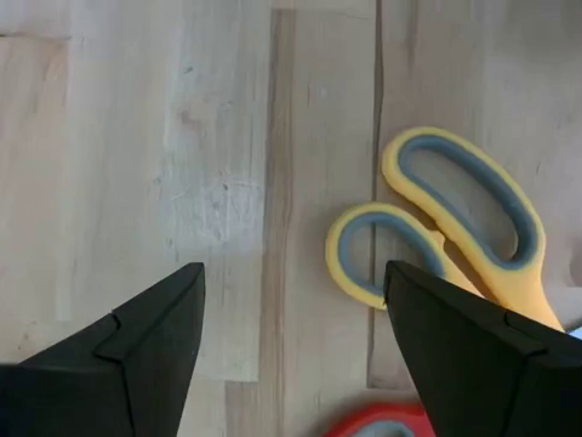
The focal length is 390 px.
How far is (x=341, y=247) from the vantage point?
0.157m

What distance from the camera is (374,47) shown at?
0.166 meters

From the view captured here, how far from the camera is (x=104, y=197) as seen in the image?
16.3 centimetres

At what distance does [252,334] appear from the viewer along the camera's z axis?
0.162 metres

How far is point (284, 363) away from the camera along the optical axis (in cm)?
16.2

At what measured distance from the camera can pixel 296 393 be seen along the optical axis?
16.1 centimetres

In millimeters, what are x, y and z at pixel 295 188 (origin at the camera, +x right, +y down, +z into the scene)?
(1, -12, 164)

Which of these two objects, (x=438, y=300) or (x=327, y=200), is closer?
(x=438, y=300)

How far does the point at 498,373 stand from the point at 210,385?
12.4 centimetres

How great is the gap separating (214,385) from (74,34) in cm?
16.1

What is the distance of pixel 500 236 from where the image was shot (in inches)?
6.33

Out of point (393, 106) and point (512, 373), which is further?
point (393, 106)

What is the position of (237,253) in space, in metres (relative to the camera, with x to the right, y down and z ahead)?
(-0.023, 0.014, 0.163)

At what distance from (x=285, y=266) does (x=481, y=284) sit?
0.075 meters

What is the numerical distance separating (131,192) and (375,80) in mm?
112

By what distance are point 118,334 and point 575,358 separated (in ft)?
0.231

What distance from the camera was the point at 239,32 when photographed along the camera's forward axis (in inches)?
6.51

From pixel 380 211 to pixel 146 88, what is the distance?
110 mm

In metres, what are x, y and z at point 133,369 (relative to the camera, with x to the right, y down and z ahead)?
(-0.025, 0.024, 0.060)

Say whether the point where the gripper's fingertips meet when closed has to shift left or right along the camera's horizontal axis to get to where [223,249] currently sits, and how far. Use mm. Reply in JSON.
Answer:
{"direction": "left", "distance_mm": 31}

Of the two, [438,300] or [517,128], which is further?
[517,128]

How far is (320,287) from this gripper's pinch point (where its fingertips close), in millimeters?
54

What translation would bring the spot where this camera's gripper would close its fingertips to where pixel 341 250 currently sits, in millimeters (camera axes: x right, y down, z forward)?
(16, -6, 47)

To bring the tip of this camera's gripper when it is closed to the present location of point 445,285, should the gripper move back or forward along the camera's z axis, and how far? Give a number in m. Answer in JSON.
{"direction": "back", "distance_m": 0.019}

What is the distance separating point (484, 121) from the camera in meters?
0.165
